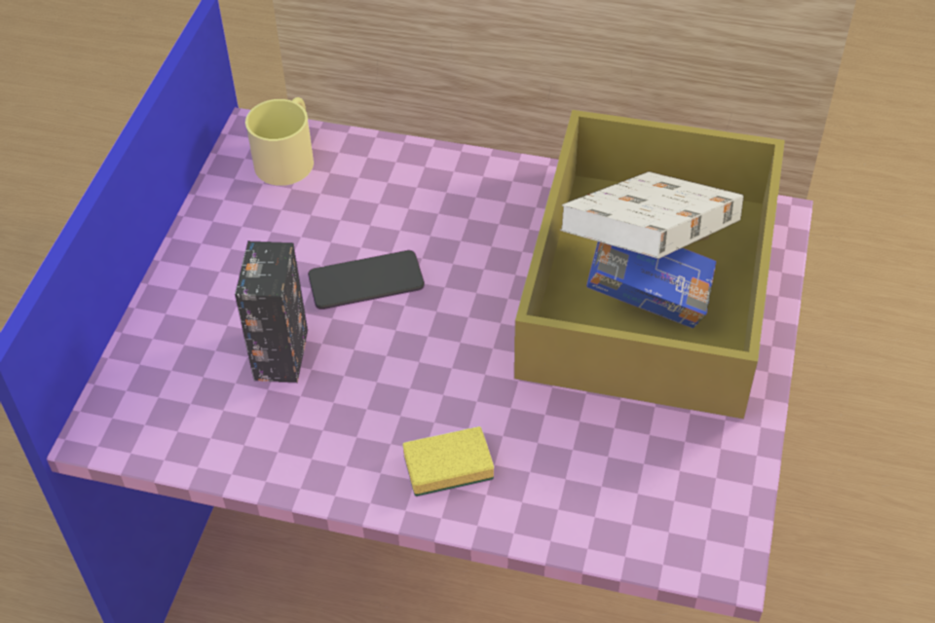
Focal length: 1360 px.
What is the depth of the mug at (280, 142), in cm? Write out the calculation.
Actual size: about 12.6 cm
Endpoints: (272, 100), (288, 184)
Apparent size = sqrt((288 - 272)^2 + (184 - 100)^2) = 86 px
Depth = focal length * actual size / apparent size = 1360 * 12.6 / 86 = 199.3 cm
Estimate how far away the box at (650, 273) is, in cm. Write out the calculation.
Actual size: about 16.0 cm
Endpoints: (595, 252), (708, 296)
Apparent size = sqrt((708 - 595)^2 + (296 - 252)^2) = 121 px
Depth = focal length * actual size / apparent size = 1360 * 16.0 / 121 = 179.8 cm
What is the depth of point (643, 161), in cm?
197.1
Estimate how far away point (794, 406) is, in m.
2.501
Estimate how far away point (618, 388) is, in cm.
175.0
